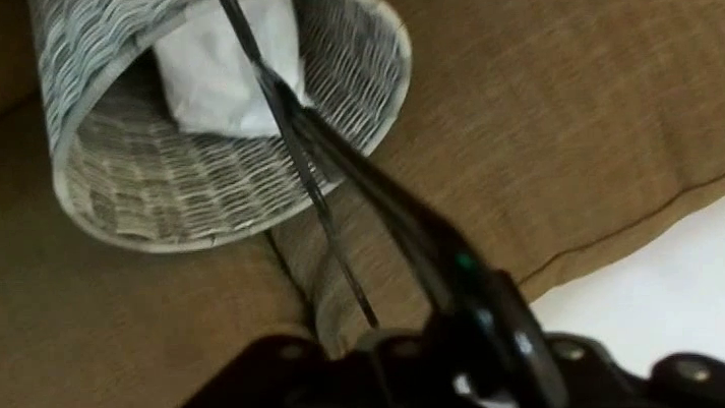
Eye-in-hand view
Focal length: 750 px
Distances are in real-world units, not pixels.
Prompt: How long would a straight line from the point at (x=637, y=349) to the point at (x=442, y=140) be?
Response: roughly 39.6 cm

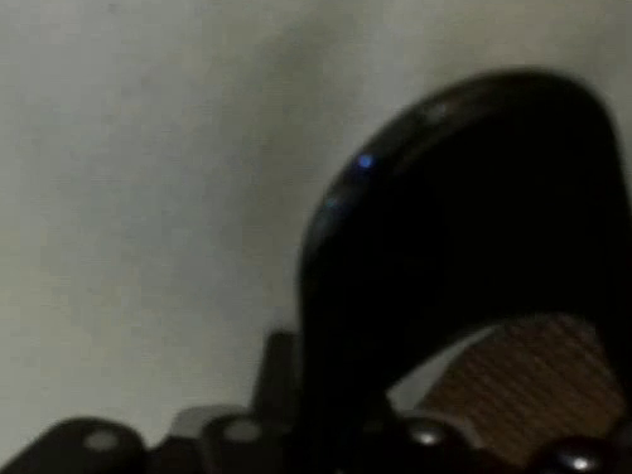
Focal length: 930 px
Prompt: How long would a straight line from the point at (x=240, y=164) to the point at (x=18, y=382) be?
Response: roughly 5.5 cm

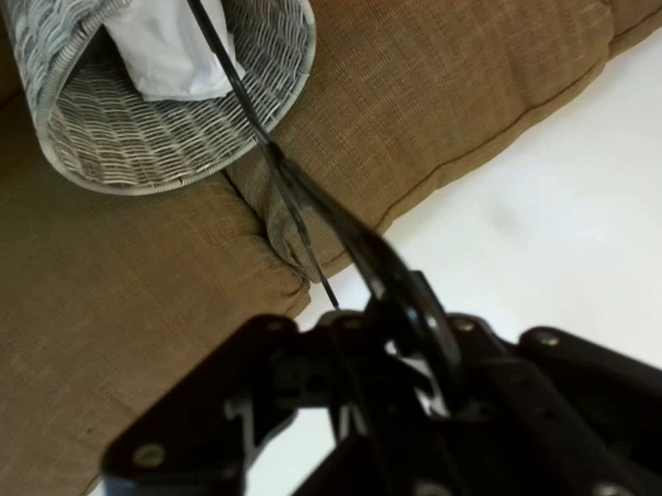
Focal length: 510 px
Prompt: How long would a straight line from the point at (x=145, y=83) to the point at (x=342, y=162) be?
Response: roughly 24.9 cm

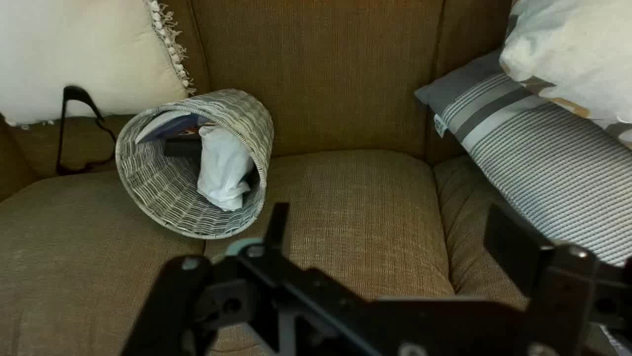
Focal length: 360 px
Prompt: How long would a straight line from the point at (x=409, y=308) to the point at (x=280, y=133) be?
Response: roughly 84.3 cm

